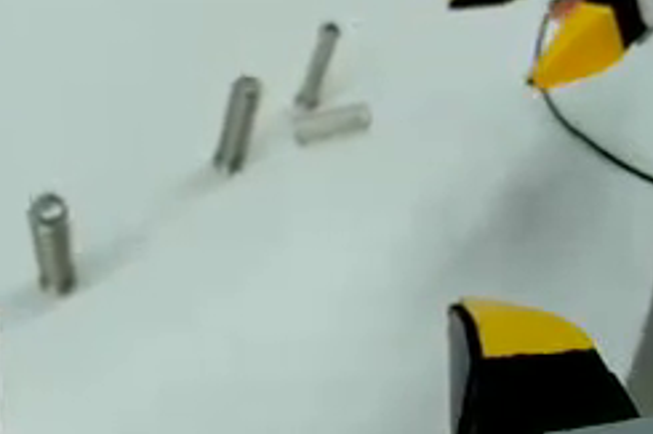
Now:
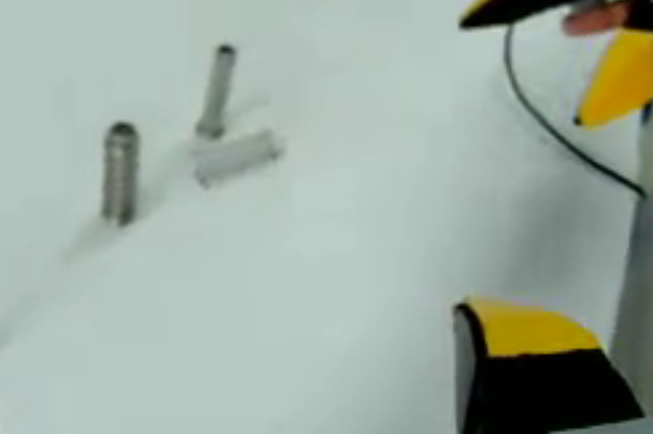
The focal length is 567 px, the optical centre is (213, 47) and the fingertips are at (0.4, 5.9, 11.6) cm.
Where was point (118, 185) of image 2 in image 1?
[235, 133]
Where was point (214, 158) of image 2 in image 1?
[310, 124]
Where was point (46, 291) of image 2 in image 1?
[159, 225]
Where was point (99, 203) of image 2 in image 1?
[214, 149]
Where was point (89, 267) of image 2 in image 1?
[194, 210]
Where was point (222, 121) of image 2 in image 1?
[318, 93]
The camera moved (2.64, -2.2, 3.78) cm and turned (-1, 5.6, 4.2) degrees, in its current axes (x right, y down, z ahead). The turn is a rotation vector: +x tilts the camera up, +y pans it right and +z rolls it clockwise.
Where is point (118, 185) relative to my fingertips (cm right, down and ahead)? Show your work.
In image 1: (235, 133)
Lens distortion: small
Corrected for the turn = (235, 133) rotated by (1, -5.6, -4.2) degrees = (185, 123)
Disparity in x = 185 - 118 = 67 px
Pixels from centre = 185 - 213 = -28 px
Depth = (focal length * move right - pixels from centre * move ahead) / disparity = (567 * 2.64 - (-28) * 3.78) / 67 = (1496.88 - (-105.84)) / 67 = 1602.72 / 67 = 23.9 cm
Right of the camera ≈ -4.1 cm
Down from the camera ≈ 6.0 cm
From the fingertips = (right, down, depth) - fingertips = (-4.1, 6.0, 23.9) - (0.4, 5.9, 11.6) = (-4.5, 0.1, 12.3) cm
Is that point where the fingertips would close? no
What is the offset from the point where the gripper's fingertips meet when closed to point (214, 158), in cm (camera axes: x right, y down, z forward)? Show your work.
In image 1: (310, 124)
Lens distortion: small
Corrected for the turn = (310, 124) rotated by (1, -5.6, -4.2) degrees = (259, 108)
Disparity in y = 108 - 158 = -50 px
Pixels from centre = 108 - 47 = 61 px
Depth = (focal length * move down - pixels from centre * move ahead) / disparity = (567 * (-2.2) - 61 * 3.78) / (-50) = (-1247.4 - 230.58) / (-50) = -1477.98 / (-50) = 29.6 cm
Right of the camera = (x - centre x) * depth / focal length = (214 - 213) * 29.6 / 567 = 0.1 cm
Down from the camera = (y - centre y) * depth / focal length = (158 - 47) * 29.6 / 567 = 5.8 cm
From the fingertips = (right, down, depth) - fingertips = (0.1, 5.8, 29.6) - (0.4, 5.9, 11.6) = (-0.3, -0.1, 18.0) cm
Is that point where the fingertips would close? no
